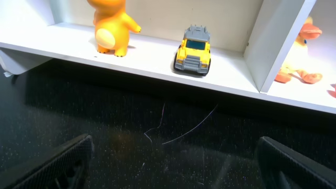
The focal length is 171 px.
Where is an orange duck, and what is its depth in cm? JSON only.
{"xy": [111, 25], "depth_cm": 30.4}
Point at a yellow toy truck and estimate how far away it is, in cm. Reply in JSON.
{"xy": [195, 49], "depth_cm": 28.8}
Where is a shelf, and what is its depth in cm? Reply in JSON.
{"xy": [156, 66], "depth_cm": 32.4}
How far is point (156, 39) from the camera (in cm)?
45.1
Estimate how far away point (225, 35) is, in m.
0.421
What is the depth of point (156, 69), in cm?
31.4
